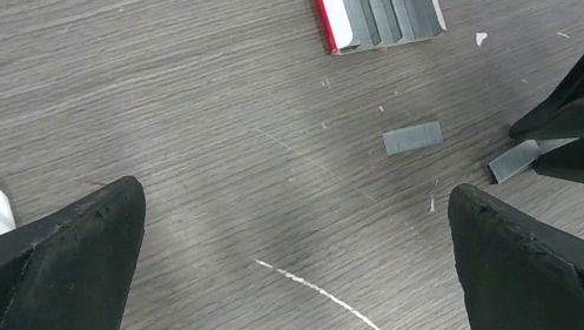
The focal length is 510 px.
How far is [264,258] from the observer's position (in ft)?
0.777

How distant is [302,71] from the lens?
0.838 feet

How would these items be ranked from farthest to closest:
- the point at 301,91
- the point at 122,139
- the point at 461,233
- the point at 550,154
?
the point at 550,154
the point at 301,91
the point at 122,139
the point at 461,233

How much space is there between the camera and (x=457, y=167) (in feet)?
0.901

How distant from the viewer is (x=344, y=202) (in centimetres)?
25.3

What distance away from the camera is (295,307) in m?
0.238

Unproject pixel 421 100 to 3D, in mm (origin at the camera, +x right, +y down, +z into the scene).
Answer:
(71, -35, 274)

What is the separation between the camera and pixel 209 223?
0.232 m

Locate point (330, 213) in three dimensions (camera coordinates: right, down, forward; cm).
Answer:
(1.9, 2.3, 25.0)

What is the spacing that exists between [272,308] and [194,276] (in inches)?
1.50

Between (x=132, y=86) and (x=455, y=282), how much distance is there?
7.37 inches

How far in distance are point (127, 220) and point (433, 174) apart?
0.179 meters

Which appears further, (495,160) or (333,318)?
(495,160)

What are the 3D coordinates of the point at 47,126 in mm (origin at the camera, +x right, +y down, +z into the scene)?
(-104, -17, 218)

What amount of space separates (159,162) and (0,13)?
94 millimetres

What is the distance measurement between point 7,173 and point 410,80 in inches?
7.83

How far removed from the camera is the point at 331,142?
255 millimetres

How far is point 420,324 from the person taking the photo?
25.5cm

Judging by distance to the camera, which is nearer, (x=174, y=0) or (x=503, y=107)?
(x=174, y=0)

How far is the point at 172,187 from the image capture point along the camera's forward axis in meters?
0.229

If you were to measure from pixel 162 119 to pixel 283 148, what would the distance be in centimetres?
5.8

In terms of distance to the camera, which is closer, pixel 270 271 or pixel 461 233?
pixel 461 233

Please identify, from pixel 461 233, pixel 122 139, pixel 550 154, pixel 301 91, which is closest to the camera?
pixel 461 233
